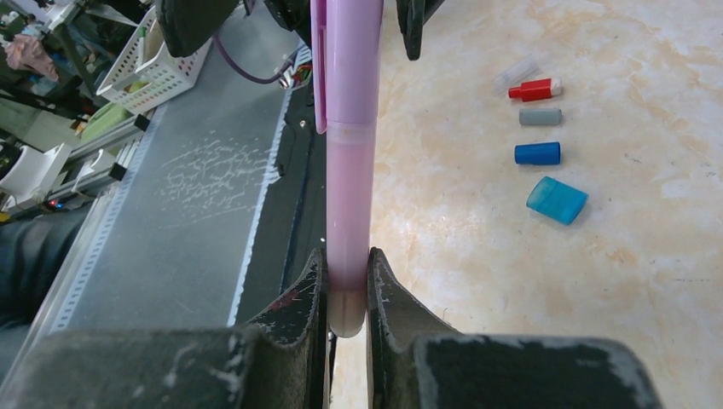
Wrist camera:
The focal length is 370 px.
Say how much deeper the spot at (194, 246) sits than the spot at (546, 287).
Approx. 220 millimetres
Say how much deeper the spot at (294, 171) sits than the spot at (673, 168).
Approx. 192 millimetres
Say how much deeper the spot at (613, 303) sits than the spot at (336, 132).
Approx. 117 millimetres
